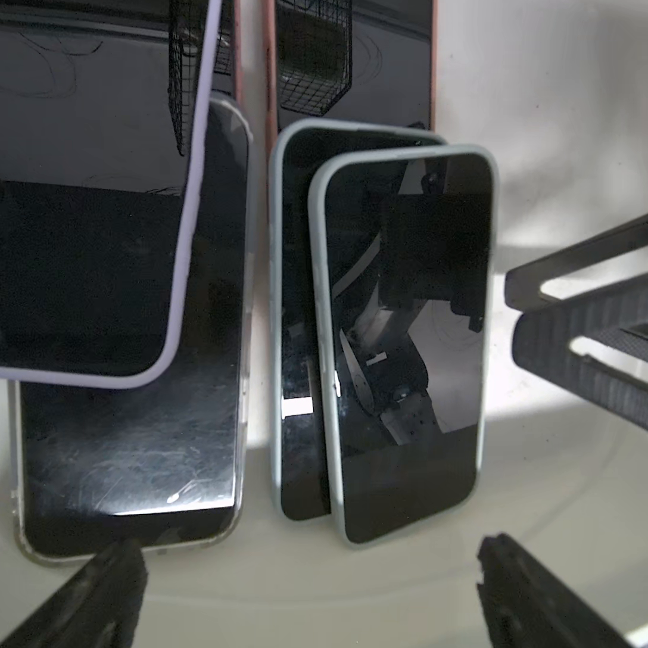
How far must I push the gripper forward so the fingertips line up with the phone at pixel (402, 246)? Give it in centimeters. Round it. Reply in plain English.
8 centimeters forward.
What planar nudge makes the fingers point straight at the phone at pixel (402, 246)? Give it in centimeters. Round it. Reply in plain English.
Slide 3 centimeters right and 5 centimeters up.
